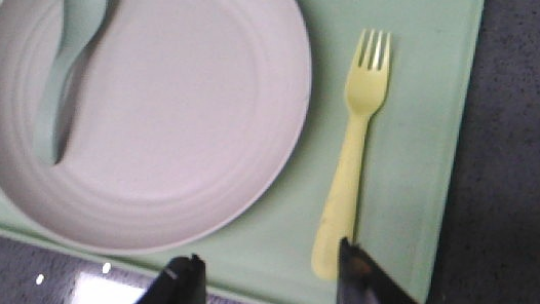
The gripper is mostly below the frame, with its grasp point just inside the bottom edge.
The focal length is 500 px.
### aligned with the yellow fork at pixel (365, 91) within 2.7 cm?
no

